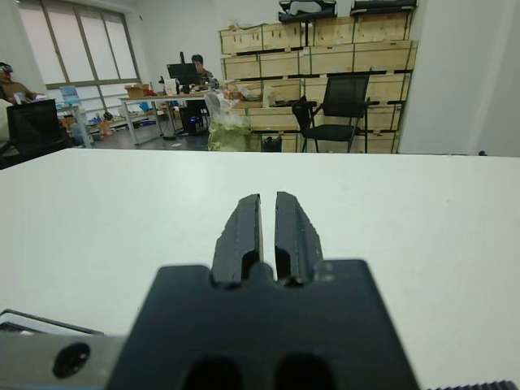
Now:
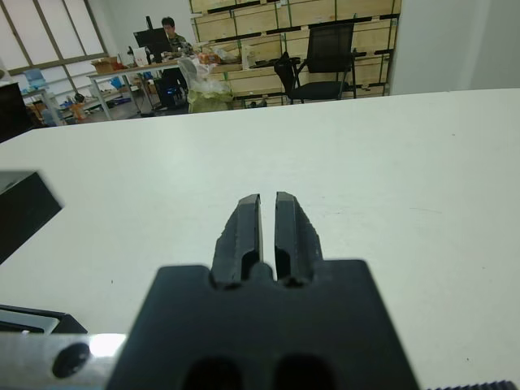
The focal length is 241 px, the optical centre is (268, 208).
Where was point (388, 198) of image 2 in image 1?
[384, 258]
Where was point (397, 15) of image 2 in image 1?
[411, 71]
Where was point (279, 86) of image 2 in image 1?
[295, 125]
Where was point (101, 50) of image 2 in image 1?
[134, 76]
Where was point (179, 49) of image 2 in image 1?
[207, 83]
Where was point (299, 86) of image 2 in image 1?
[313, 127]
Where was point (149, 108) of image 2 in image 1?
[171, 132]
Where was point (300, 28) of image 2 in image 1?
[319, 75]
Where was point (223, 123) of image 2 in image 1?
[240, 164]
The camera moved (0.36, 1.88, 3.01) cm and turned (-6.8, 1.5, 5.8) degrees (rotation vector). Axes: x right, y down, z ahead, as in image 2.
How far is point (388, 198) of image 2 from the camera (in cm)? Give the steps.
Same point in image 1: (384, 258)
Lens distortion: small
Without the rotation = (384, 258) rotated by (6.8, -1.5, -5.8) degrees = (378, 217)
Disparity in y = 217 - 198 = 19 px
Pixels from centre = 217 - 208 = 9 px
Depth = (focal length × move down - pixels from centre × move ahead) / disparity = (241 × 1.88 - 9 × 3.01) / 19 = (453.08 - 27.09) / 19 = 425.99 / 19 = 22.4 cm
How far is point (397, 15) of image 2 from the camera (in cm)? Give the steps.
Same point in image 1: (411, 71)
Lens distortion: small
Without the rotation = (411, 71) rotated by (6.8, -1.5, -5.8) degrees = (397, 18)
Disparity in y = 18 - 15 = 3 px, too small to triangulate
Depth ≈ 199.0 cm
